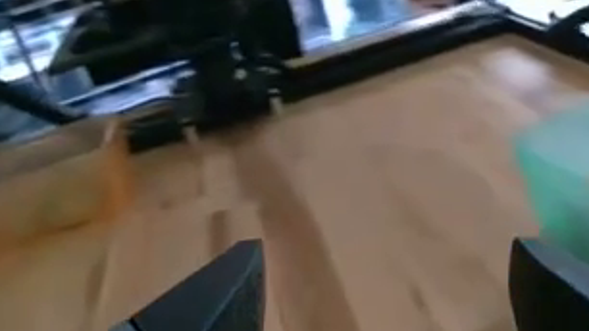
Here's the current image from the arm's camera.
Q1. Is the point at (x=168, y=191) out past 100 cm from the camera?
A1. No.

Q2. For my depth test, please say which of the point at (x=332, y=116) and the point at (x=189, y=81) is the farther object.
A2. point at (x=189, y=81)

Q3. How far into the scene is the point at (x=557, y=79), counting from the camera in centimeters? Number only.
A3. 60.6

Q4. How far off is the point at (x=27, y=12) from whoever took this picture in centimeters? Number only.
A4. 330.4

